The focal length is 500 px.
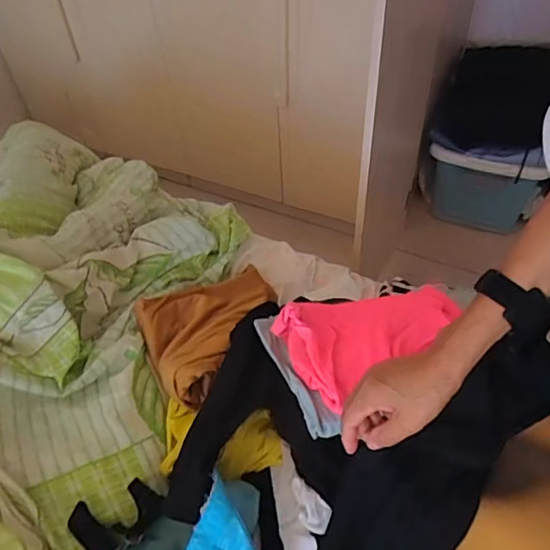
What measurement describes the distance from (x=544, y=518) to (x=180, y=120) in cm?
162.3

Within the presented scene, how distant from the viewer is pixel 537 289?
409 mm

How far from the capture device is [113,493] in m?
0.64

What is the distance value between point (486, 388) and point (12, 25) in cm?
177.7

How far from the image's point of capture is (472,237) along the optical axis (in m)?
1.56

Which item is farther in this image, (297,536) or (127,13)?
(127,13)

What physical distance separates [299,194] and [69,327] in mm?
1054

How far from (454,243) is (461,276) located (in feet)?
0.37

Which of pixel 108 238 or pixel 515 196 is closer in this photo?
pixel 108 238

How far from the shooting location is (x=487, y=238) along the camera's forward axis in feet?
5.11

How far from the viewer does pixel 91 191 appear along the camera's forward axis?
1.10 m

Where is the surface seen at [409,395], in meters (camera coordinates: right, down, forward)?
(0.116, 0.104, 0.435)

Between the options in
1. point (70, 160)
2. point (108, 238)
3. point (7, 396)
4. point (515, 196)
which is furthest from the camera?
point (515, 196)

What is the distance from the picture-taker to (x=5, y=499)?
588 millimetres

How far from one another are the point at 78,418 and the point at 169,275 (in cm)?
29.2

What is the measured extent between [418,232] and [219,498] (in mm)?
1226

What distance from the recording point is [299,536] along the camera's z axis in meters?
0.60

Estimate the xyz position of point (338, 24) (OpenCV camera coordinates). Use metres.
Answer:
(0.138, -0.548, 1.097)

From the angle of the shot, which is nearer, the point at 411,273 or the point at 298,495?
the point at 298,495

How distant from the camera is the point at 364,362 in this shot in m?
0.59

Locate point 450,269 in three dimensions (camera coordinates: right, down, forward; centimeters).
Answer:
(56.6, -1.9, 161.8)

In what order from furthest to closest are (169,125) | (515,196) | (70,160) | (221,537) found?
(169,125), (515,196), (70,160), (221,537)

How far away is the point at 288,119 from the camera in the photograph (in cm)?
147.9
